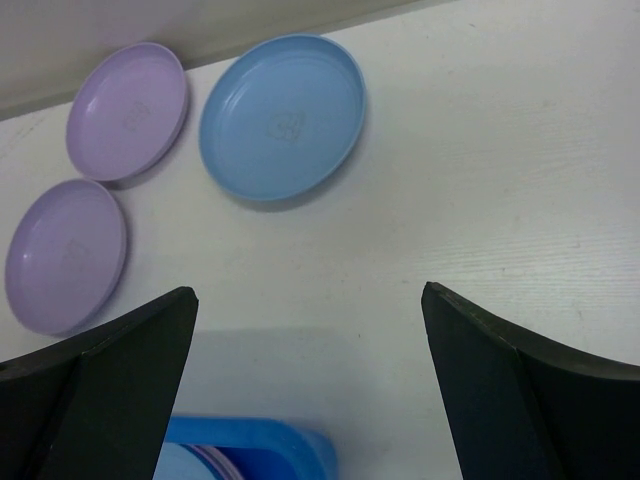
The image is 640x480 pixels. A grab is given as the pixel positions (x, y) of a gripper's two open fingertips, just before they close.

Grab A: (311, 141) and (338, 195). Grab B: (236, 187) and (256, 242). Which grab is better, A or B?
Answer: A

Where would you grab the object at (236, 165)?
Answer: [[285, 157], [293, 209]]

